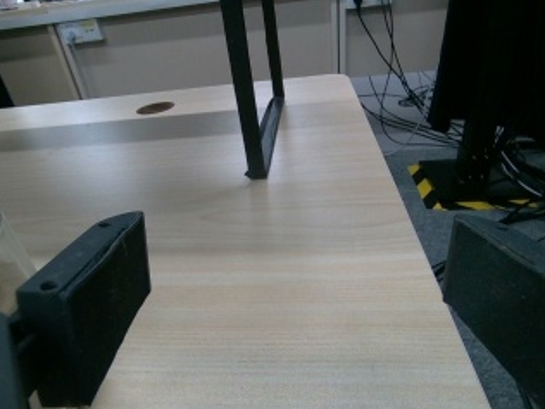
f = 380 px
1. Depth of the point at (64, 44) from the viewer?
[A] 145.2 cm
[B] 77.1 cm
A
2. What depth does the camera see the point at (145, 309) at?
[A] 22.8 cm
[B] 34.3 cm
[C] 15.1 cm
A
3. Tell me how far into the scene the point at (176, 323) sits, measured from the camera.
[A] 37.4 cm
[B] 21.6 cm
B
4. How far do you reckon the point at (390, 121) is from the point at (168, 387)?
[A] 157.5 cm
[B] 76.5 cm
A
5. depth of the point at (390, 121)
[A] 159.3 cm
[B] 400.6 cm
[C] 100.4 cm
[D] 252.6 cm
A
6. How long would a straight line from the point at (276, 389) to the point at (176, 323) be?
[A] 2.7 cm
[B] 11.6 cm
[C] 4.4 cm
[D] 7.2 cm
D
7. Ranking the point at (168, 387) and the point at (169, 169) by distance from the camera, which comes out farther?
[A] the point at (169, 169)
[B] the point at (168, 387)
A
